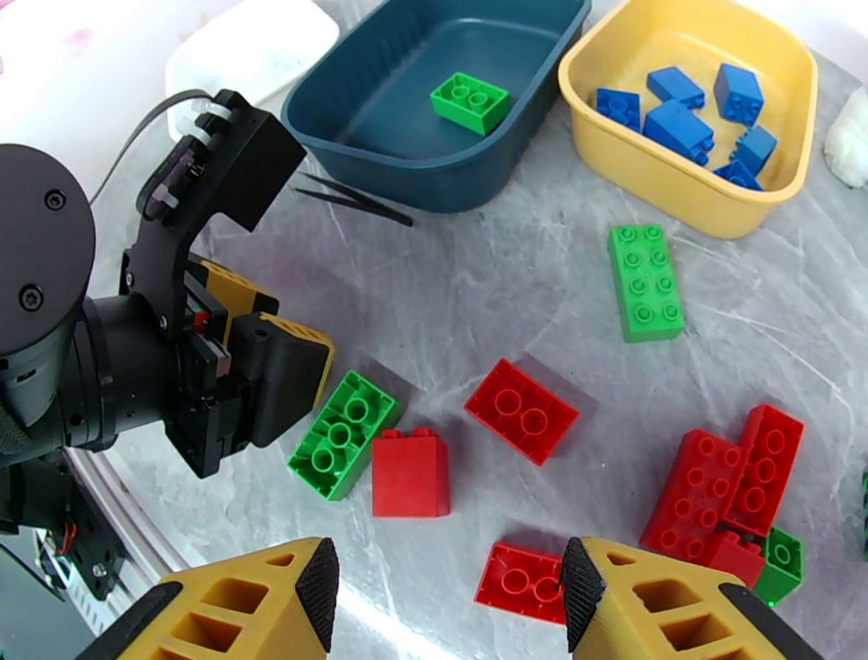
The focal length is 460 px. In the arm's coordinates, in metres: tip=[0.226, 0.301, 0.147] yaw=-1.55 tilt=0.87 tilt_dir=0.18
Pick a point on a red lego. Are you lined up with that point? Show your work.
Red lego: pixel (526, 575)
Where the gripper would land if it went straight down: (500, 528)
Offset right in the image ≈ 0.014 m
Offset up in the image ≈ -0.023 m
Image right, in the arm's axes = (cos(yaw), sin(yaw)) = (cos(-1.55), sin(-1.55)) = (0.021, -1.000)
Image up, in the arm's axes = (-sin(yaw), cos(yaw)) = (1.000, 0.021)
Move = offset right · image right + offset up · image up = 0.014 · (0.021, -1.000) + (-0.023) · (1.000, 0.021) = (-0.023, -0.014) m
New position = tip + move = (0.226, 0.301) + (-0.023, -0.014) = (0.203, 0.287) m
Distance to move = √((-0.023)² + (-0.014)²) = 0.027 m
Lined up (within 0.02 m)? 0.027 ≥ 0.02, so no
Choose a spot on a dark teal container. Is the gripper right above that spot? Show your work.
Dark teal container: pixel (434, 174)
Where the gripper would land if it went straight down: (500, 528)
Offset right in the image ≈ -0.022 m
Offset up in the image ≈ 0.176 m
Image right, in the arm's axes = (cos(yaw), sin(yaw)) = (cos(-1.55), sin(-1.55)) = (0.021, -1.000)
Image up, in the arm's axes = (-sin(yaw), cos(yaw)) = (1.000, 0.021)
Move = offset right · image right + offset up · image up = -0.022 · (0.021, -1.000) + 0.176 · (1.000, 0.021) = (0.176, 0.026) m
New position = tip + move = (0.226, 0.301) + (0.176, 0.026) = (0.402, 0.327) m
Distance to move = √(0.176² + 0.026²) = 0.178 m
Lined up (within 0.02 m)? 0.178 ≥ 0.02, so no
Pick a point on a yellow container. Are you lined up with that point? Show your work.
Yellow container: pixel (673, 185)
Where the gripper would land if it went straight down: (500, 528)
Offset right in the image ≈ 0.109 m
Offset up in the image ≈ 0.169 m
Image right, in the arm's axes = (cos(yaw), sin(yaw)) = (cos(-1.55), sin(-1.55)) = (0.021, -1.000)
Image up, in the arm's axes = (-sin(yaw), cos(yaw)) = (1.000, 0.021)
Move = offset right · image right + offset up · image up = 0.109 · (0.021, -1.000) + 0.169 · (1.000, 0.021) = (0.171, -0.105) m
New position = tip + move = (0.226, 0.301) + (0.171, -0.105) = (0.397, 0.196) m
Distance to move = √(0.171² + (-0.105)²) = 0.201 m
Lined up (within 0.02 m)? 0.201 ≥ 0.02, so no
